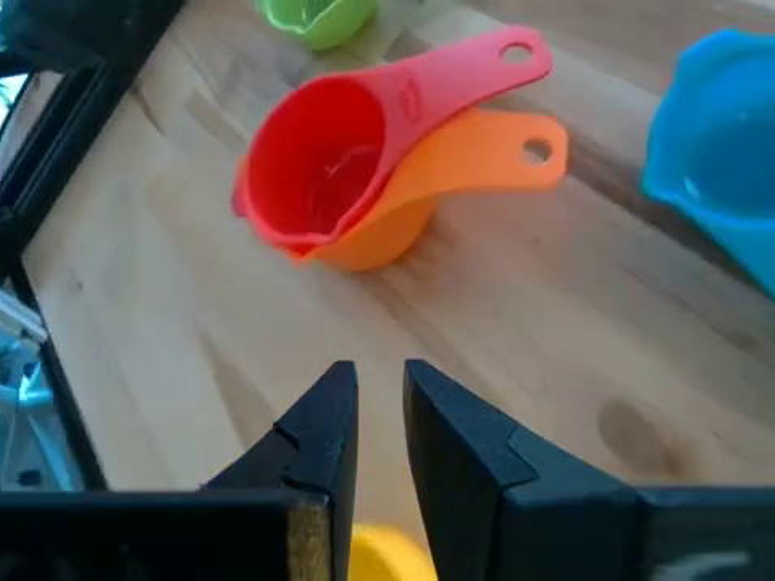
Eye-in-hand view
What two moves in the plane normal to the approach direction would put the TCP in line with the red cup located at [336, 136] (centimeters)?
left 1.0; up 3.7

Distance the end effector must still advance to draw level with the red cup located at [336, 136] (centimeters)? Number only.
17.5

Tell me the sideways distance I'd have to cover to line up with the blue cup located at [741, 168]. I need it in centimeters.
right 13.2

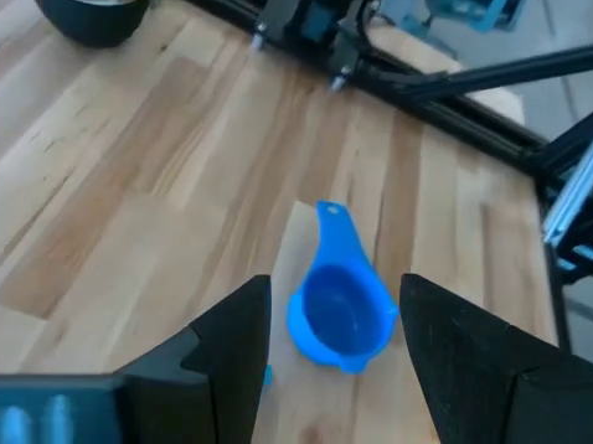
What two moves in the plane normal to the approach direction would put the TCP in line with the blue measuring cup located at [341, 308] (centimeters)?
right 2.0; down 12.1

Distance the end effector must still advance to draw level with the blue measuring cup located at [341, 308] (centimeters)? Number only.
18.9

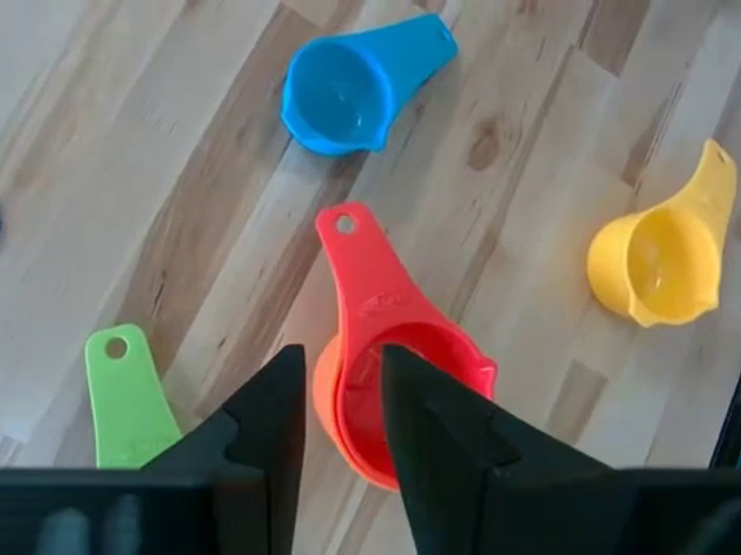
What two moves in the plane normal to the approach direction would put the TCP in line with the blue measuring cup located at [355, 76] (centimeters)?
right 1.8; up 6.8

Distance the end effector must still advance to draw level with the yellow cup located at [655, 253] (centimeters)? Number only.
22.0

